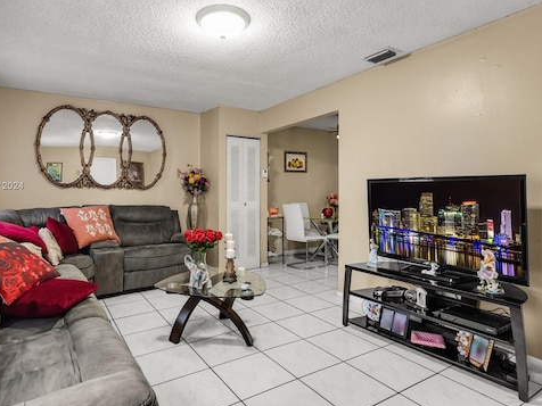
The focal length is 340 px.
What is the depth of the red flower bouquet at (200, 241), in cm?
277.7
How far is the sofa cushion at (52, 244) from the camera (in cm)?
337.1
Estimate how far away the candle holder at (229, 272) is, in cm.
287.9
